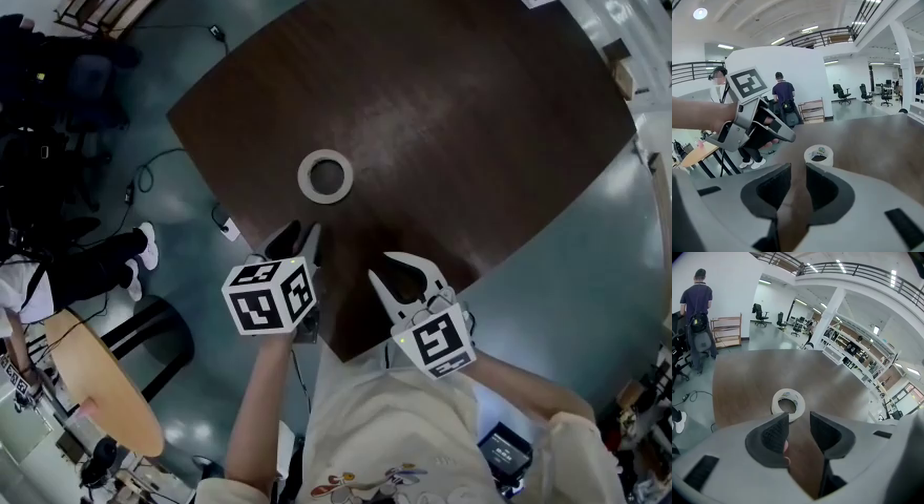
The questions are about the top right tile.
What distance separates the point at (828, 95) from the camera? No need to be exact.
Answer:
2272 mm
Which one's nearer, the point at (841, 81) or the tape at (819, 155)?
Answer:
the tape at (819, 155)
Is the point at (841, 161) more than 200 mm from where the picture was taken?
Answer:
yes
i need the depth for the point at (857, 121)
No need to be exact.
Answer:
531 mm
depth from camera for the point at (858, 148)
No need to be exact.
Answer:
323 mm
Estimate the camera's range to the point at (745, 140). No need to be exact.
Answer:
143 mm
